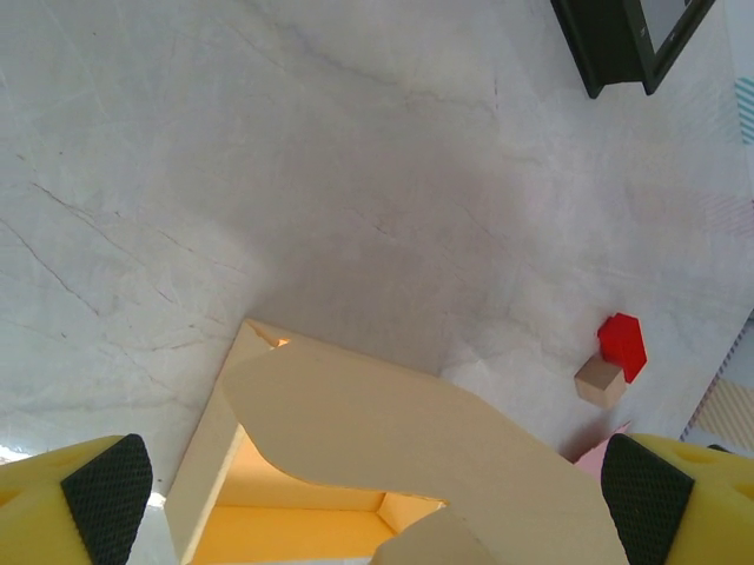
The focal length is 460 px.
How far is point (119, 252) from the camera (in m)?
0.19
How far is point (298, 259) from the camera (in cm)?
23.4
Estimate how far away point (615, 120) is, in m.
0.35
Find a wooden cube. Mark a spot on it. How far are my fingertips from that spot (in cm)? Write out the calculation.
Where the fingertips would meet: pixel (374, 459), depth ≈ 9.3 cm
Wooden cube: pixel (601, 383), depth ≈ 40.4 cm
Ahead = object depth - fingertip depth = 40.4 - 9.3 = 31.1 cm
Right of the fingertips ≈ 20.2 cm
Down from the fingertips ≈ 5.2 cm
Distance = √(ahead² + right² + down²) = √(31.1² + 20.2² + 5.2²) = 37.4 cm
